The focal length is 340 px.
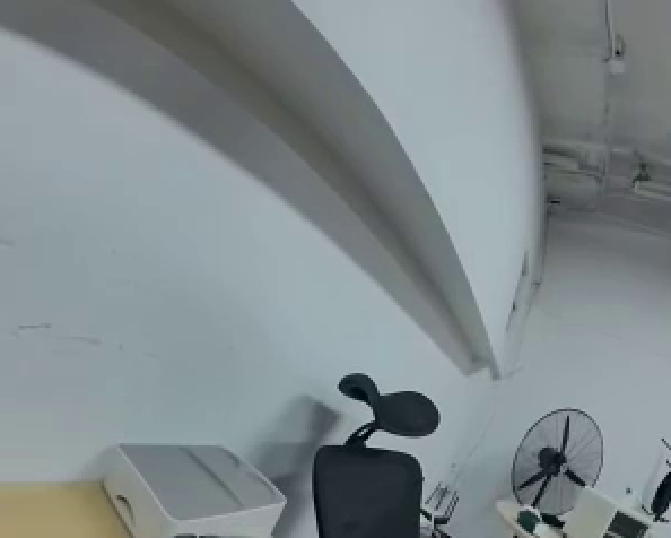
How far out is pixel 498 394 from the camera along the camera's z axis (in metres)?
3.026

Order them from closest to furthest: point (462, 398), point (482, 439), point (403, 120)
point (403, 120)
point (462, 398)
point (482, 439)

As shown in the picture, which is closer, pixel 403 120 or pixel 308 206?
pixel 403 120

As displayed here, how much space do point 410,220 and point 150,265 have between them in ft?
2.395

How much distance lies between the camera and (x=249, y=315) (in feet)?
2.169

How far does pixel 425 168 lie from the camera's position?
812mm

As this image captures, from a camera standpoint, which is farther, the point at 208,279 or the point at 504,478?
the point at 504,478

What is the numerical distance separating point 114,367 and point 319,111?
593 millimetres

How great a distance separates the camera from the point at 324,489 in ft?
2.131

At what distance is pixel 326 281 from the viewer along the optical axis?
861 millimetres

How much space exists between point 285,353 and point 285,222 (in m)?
0.293

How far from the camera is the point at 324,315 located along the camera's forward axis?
2.865 ft

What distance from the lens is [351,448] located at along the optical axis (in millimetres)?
808

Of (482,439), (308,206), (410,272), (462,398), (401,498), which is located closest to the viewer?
(308,206)

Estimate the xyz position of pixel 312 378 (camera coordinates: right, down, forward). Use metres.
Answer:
(-0.050, 0.284, 0.881)

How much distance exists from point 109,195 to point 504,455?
3368mm

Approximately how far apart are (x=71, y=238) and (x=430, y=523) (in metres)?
2.793

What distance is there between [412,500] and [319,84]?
1.124m

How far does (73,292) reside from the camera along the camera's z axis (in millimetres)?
374

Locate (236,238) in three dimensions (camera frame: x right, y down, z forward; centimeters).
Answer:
(-17.3, -6.0, 61.2)

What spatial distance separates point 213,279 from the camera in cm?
57.9

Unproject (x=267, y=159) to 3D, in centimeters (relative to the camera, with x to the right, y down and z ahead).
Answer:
(-11.8, -21.0, 66.0)

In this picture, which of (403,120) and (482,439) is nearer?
(403,120)
